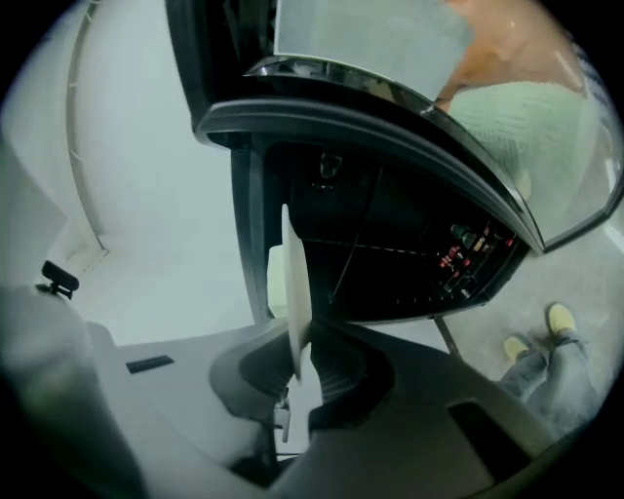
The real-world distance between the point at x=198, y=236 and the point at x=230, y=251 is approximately 0.210 metres.
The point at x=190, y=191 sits 0.568 metres from the camera.
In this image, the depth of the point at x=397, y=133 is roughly 0.064 metres.
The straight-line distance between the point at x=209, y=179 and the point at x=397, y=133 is 0.742 metres.
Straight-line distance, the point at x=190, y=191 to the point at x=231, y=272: 0.501 metres.
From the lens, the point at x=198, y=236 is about 0.719 metres away.
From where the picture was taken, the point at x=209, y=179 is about 0.549 metres away.
